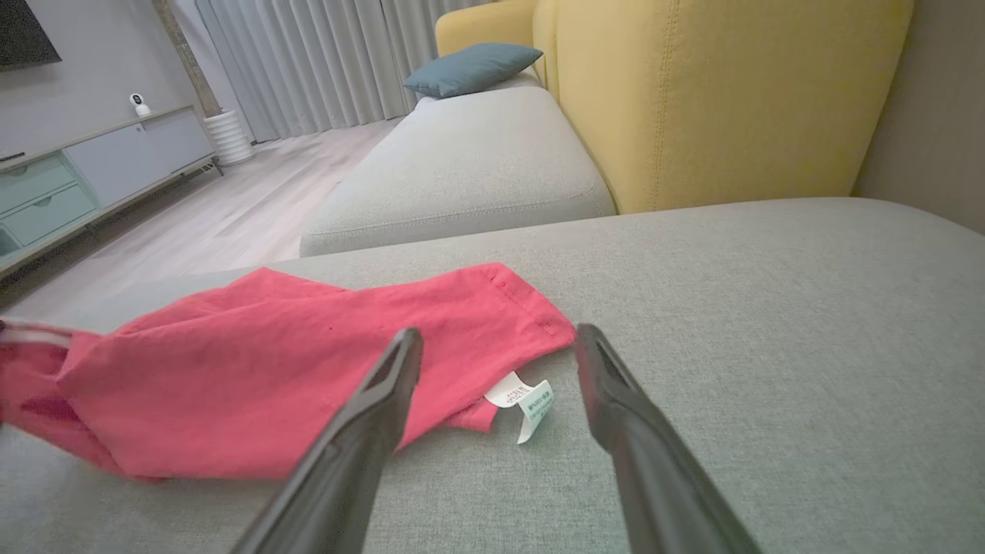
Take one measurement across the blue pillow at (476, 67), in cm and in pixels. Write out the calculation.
True size ~ 53.7 cm
Endpoints: (413, 91), (531, 47)
Size in pixels = sqrt((531 - 413)**2 + (91 - 47)**2) = 126 px
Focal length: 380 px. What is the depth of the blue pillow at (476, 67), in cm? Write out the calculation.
Distance = focal length * true size / size in pixels = 380 * 53.7 / 126 = 162.0 cm
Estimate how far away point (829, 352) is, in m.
0.228
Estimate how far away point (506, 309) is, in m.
0.266
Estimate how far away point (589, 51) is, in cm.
77.4
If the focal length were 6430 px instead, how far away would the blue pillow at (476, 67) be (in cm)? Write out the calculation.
Distance = focal length * true size / size in pixels = 6430 * 53.7 / 126 = 2740.4 cm
